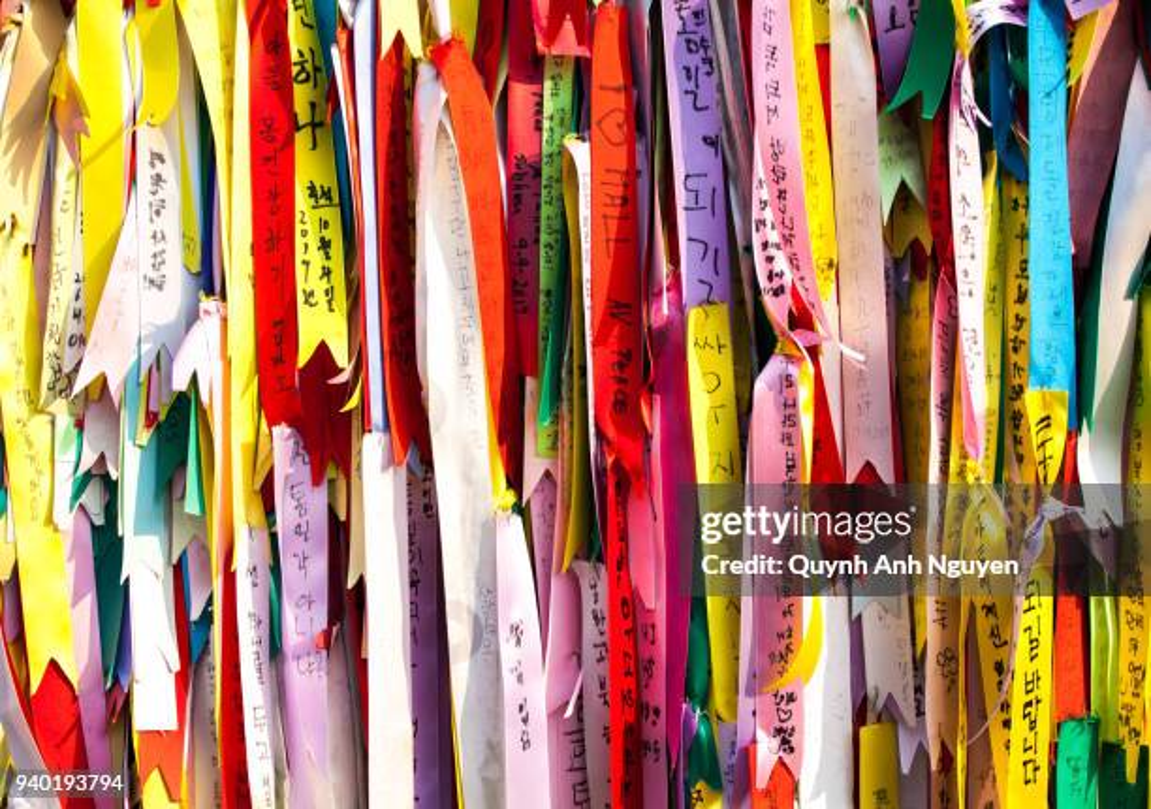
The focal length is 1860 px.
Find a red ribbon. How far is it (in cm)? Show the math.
Location: (488, 241)
Opposite edges: (457, 38), (518, 482)
Size in pixels = sqrt((518 - 457)**2 + (482 - 38)**2) = 448 px
Actual size ~ 36.0 cm
Depth = focal length * actual size / size in pixels = 1860 * 36.0 / 448 = 149.5 cm
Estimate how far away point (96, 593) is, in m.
1.594
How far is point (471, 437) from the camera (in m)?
1.493
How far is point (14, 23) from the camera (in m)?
1.592
